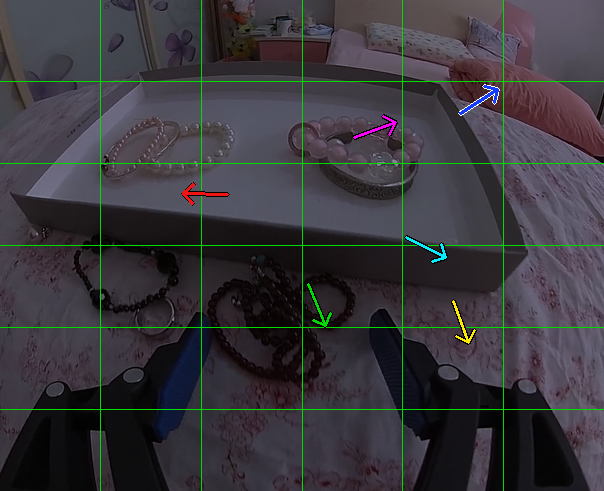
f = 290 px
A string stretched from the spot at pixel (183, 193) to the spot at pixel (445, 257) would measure 0.15 meters.
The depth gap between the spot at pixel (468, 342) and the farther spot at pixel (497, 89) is 0.61 meters.
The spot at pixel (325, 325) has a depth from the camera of 0.12 meters.
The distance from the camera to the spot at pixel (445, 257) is 0.11 meters.
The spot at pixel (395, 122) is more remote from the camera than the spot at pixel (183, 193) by 0.06 meters.
